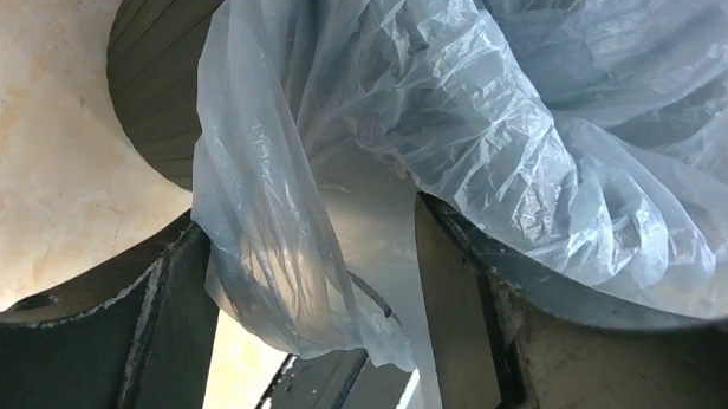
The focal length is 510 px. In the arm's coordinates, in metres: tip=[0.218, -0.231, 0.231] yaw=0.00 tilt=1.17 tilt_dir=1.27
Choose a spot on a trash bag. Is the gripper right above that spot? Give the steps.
Trash bag: pixel (540, 64)
Going straight down, the gripper lands at: (321, 202)
Gap right in the image ≈ 0.112 m
Gap up in the image ≈ 0.064 m
Image right, in the arm's axes = (cos(yaw), sin(yaw)) = (cos(0.00), sin(0.00)) = (1.000, 0.000)
Image up, in the arm's axes = (-sin(yaw), cos(yaw)) = (0.000, 1.000)
Move = gap right × image right + gap up × image up = 0.112 × (1.000, 0.000) + 0.064 × (0.000, 1.000) = (0.112, 0.064) m
Target = tip + move = (0.218, -0.231) + (0.112, 0.064) = (0.330, -0.167) m
Distance to move = √(0.112² + 0.064²) = 0.129 m
Lined up (within 0.02 m)? 0.129 ≥ 0.02, so no
